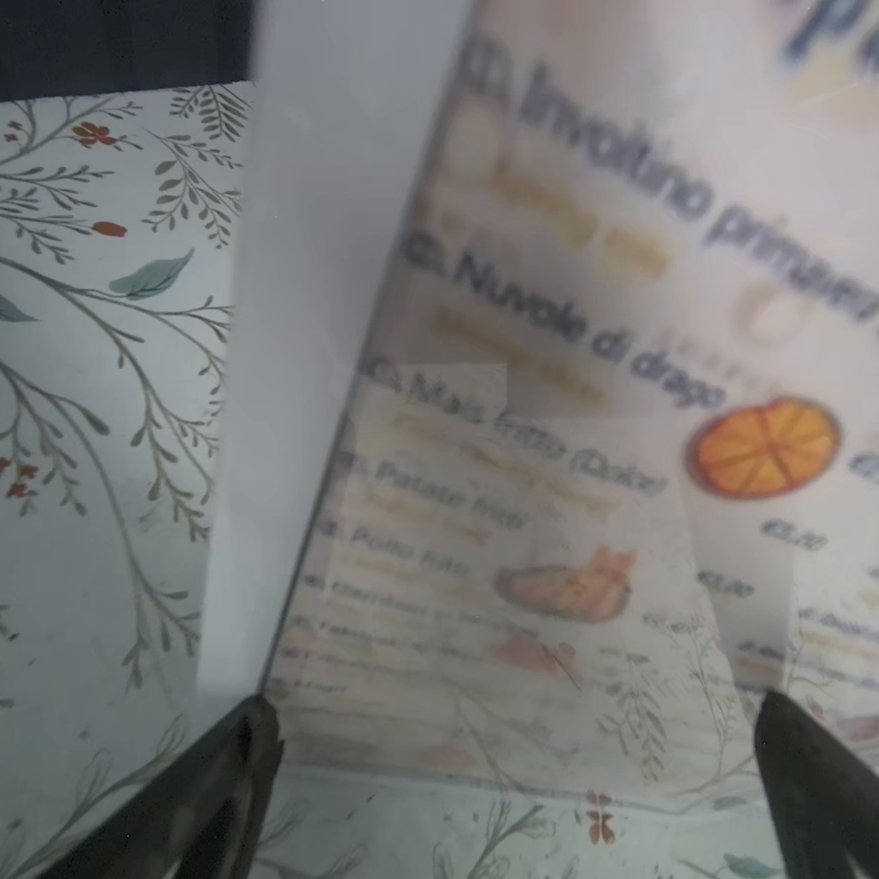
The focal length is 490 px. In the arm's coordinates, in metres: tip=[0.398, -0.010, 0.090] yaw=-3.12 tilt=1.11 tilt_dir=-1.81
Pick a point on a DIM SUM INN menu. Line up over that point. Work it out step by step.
DIM SUM INN menu: pixel (783, 404)
Spot straight below the gripper: (398, 739)
Error right in the image: about 0.001 m
Error up in the image: about 0.025 m
Image right, in the arm's axes = (cos(yaw), sin(yaw)) = (cos(-3.12), sin(-3.12)) = (-1.000, -0.022)
Image up, in the arm's axes = (-sin(yaw), cos(yaw)) = (0.022, -1.000)
Move = error right * image right + error up * image up = 0.001 * (-1.000, -0.022) + 0.025 * (0.022, -1.000) = (0.000, -0.025) m
Target = tip + move = (0.398, -0.010) + (0.000, -0.025) = (0.398, -0.035) m
Distance to move = sqrt(0.000^2 + (-0.025)^2) = 0.025 m
Lined up to begin with (within 0.02 m)? 0.025 >= 0.02, so no
